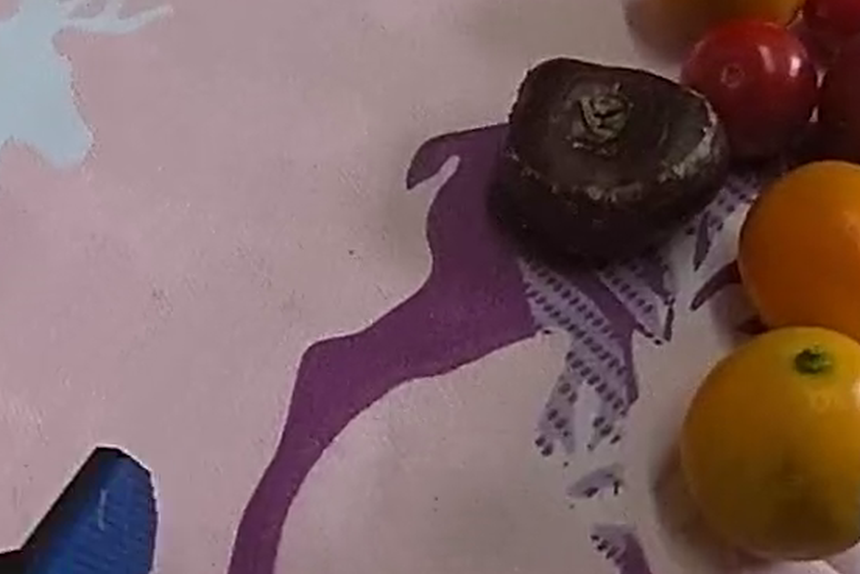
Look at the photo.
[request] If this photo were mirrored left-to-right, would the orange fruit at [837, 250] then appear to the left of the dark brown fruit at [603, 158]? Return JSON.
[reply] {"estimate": "yes"}
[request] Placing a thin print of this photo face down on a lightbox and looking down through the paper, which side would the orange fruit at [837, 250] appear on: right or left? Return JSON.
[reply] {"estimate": "left"}
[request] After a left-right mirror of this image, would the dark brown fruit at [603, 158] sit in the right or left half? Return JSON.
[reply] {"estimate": "left"}
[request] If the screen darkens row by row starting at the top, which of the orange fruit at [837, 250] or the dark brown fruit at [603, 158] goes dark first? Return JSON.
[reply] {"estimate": "the dark brown fruit"}
